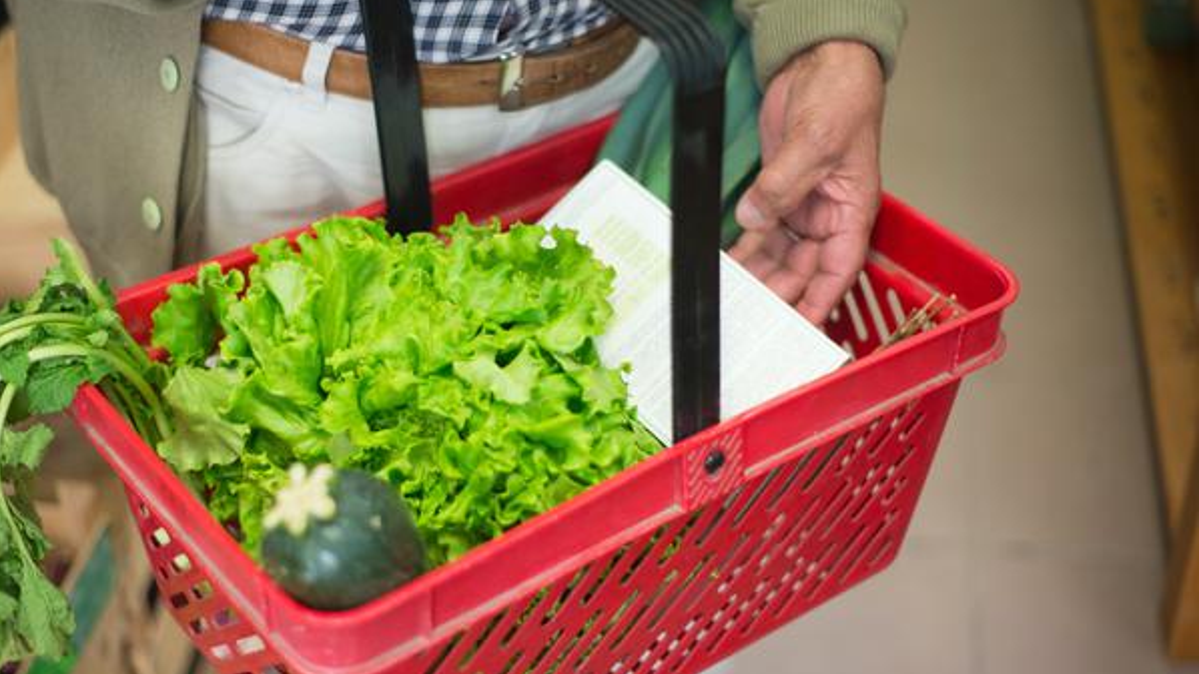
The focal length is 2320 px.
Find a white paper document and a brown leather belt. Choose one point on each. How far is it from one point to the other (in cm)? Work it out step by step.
White paper document: pixel (646, 305), depth ≈ 162.0 cm
Brown leather belt: pixel (442, 77), depth ≈ 175.6 cm
Gap across the image ≈ 23.3 cm
Depth gap = 175.6 - 162.0 = 13.6 cm
Total distance = √(gap across the image² + depth gap²) = √(23.3² + 13.6²) = 27.0 cm
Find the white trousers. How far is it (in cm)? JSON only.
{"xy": [341, 169], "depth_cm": 183.0}
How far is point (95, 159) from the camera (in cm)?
183.5
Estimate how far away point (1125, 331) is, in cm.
307.2
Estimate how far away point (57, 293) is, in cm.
155.4
